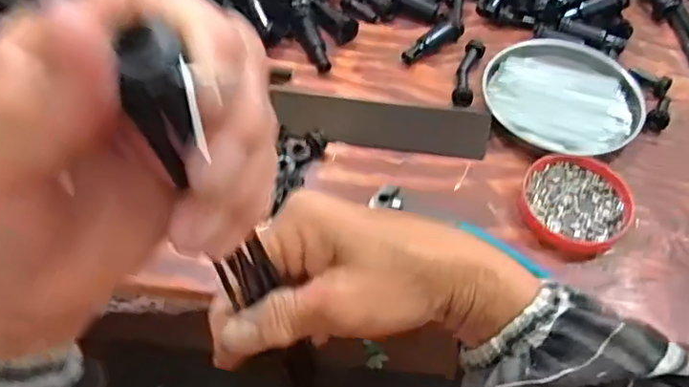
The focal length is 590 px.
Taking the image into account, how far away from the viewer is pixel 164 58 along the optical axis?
0.139 metres

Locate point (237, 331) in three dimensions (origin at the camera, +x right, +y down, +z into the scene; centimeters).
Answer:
(-4.7, 6.1, 26.6)

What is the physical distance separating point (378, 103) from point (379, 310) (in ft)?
0.890

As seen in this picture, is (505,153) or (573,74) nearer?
(505,153)

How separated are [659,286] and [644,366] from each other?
199 mm

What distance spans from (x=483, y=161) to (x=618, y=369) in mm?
258

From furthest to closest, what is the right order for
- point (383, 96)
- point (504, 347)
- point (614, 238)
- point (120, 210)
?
point (383, 96) → point (614, 238) → point (504, 347) → point (120, 210)

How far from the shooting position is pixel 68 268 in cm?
18.7

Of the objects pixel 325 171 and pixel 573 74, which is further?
pixel 573 74

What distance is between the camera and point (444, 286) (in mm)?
258

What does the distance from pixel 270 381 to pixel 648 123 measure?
554mm

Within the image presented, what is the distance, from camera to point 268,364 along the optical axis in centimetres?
79.4

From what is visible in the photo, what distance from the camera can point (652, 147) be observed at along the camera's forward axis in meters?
0.492

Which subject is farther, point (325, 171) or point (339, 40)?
point (339, 40)

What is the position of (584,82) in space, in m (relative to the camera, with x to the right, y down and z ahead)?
(0.221, -0.102, 0.532)

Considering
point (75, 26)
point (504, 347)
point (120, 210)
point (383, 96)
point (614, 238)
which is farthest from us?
point (383, 96)

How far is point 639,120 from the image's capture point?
486 mm

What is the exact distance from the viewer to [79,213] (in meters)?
0.181

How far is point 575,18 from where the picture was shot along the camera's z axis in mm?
578

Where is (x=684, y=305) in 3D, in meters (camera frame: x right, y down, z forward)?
(0.238, 0.078, 0.402)

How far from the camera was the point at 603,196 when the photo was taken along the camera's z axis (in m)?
0.446

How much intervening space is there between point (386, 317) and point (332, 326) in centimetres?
2.4

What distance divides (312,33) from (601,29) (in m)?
0.283
